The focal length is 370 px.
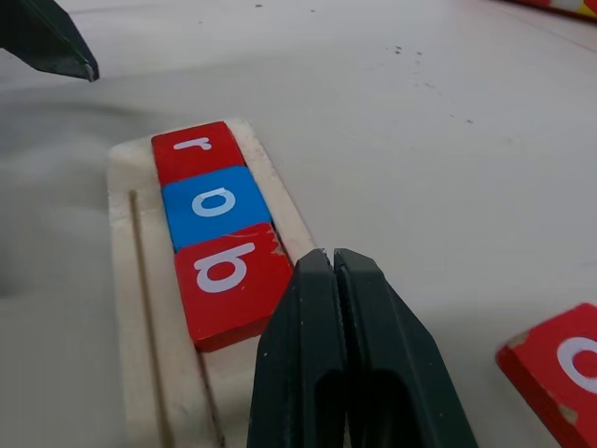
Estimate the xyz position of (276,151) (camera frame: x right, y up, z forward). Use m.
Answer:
(-0.007, 0.031, 0.157)

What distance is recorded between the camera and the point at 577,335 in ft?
0.30

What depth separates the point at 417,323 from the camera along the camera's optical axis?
2.77 inches

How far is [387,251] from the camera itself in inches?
4.74

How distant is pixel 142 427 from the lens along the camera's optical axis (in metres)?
0.09

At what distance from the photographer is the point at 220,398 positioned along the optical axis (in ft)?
0.29

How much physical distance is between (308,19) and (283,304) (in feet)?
0.81

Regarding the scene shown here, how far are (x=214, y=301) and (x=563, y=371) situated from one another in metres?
0.09

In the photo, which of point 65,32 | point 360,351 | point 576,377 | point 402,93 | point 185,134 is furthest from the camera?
point 402,93

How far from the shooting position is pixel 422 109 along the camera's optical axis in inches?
6.99

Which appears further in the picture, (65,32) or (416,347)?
(65,32)

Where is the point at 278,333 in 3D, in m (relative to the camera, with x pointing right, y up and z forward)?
(-0.003, -0.020, 0.068)

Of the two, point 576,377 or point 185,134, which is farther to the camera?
point 185,134

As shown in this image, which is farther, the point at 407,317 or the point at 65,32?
the point at 65,32

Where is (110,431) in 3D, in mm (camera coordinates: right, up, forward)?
(-43, -49, 86)

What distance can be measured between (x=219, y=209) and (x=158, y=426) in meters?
0.06

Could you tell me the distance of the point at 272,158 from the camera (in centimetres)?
15.4

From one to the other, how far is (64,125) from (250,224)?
121 millimetres

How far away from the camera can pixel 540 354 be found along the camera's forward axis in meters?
0.09

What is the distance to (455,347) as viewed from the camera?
9.8 centimetres

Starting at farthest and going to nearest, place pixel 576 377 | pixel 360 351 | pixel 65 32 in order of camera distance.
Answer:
pixel 65 32 → pixel 576 377 → pixel 360 351

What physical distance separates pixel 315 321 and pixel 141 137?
0.446 ft

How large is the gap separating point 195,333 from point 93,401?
0.03m
